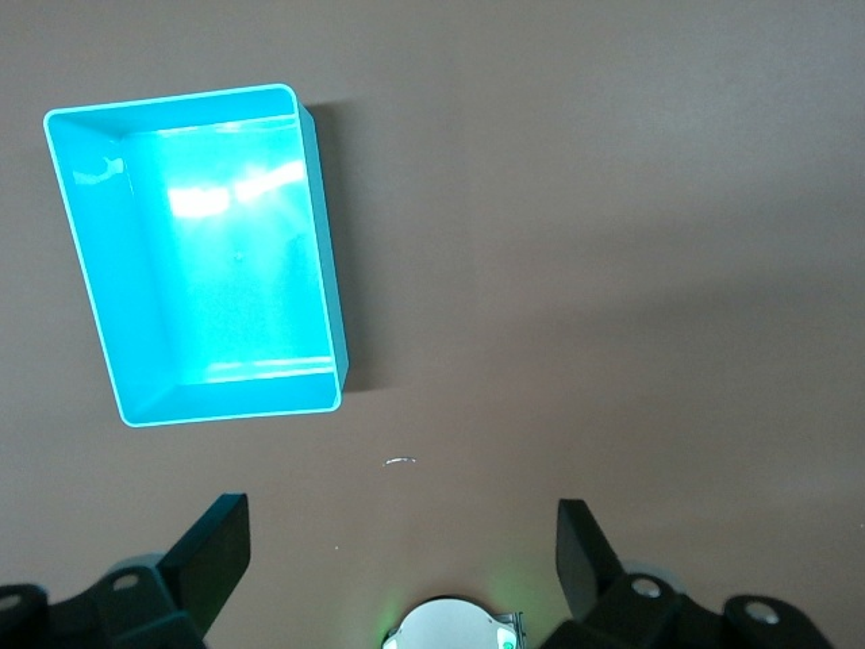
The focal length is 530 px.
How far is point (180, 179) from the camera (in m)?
0.595
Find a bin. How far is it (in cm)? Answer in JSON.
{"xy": [83, 245], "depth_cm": 51.4}
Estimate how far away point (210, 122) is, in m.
0.569
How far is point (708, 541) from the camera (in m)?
0.698
